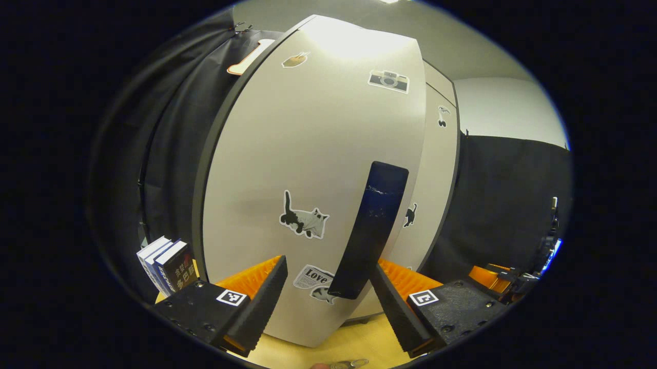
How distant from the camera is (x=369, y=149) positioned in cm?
13.8

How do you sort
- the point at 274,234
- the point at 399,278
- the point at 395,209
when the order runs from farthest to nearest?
1. the point at 274,234
2. the point at 395,209
3. the point at 399,278

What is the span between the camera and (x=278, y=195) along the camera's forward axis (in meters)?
0.151

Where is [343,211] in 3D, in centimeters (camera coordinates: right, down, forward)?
(1.4, 2.4, 14.2)

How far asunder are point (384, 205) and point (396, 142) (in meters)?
0.065

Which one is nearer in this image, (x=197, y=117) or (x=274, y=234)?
(x=274, y=234)

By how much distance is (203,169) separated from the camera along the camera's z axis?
15.9 centimetres

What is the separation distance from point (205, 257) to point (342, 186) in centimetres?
21.7

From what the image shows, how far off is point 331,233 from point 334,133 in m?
0.104

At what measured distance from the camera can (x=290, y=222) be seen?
0.150 metres

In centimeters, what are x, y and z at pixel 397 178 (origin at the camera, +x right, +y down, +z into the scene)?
(5.9, -0.9, 13.2)

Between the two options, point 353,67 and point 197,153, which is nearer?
point 353,67

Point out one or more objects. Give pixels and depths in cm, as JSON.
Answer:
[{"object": "dark handle", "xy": [372, 230], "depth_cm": 13.5}]

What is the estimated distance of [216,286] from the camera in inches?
2.45

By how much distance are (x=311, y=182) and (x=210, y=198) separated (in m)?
0.128

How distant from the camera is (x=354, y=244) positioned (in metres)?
0.139

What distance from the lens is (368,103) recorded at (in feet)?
0.449

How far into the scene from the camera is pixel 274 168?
151 mm
